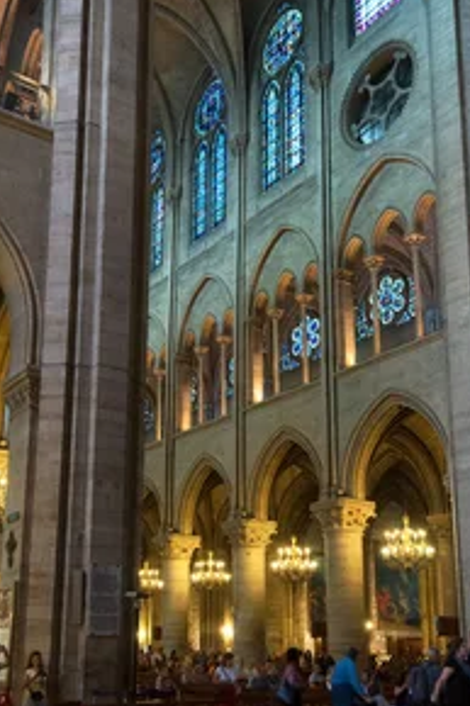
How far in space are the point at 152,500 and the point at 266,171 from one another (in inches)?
421

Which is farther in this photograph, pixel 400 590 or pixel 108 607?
pixel 400 590

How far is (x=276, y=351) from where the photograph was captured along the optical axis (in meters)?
23.1

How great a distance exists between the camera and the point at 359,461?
19.4 meters

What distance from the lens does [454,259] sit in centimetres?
1746

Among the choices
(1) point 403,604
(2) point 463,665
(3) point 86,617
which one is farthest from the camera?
(1) point 403,604

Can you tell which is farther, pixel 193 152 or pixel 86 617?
pixel 193 152

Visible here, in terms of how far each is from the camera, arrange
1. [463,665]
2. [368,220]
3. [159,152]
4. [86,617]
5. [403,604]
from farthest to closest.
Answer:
[159,152] > [403,604] > [368,220] > [86,617] > [463,665]

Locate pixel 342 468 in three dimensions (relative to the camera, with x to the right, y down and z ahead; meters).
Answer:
(2.42, 2.63, 19.48)

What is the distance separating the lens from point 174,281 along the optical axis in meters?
27.6

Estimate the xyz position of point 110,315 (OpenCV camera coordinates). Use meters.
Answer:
(-1.66, -0.49, 11.82)

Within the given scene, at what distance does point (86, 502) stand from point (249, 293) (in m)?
13.8

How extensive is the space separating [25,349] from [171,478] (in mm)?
13501

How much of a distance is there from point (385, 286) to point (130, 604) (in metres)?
15.7

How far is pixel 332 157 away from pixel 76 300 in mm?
12231

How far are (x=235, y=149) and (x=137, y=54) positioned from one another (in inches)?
502

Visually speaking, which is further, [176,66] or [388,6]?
[176,66]

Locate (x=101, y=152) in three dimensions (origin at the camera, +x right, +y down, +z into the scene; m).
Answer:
(-1.88, -2.80, 12.58)

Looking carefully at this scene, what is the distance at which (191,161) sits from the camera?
28784 millimetres

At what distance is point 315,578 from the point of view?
26590 mm

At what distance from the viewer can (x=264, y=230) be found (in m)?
24.1

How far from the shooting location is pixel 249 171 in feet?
83.8

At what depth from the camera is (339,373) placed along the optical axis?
20445 millimetres
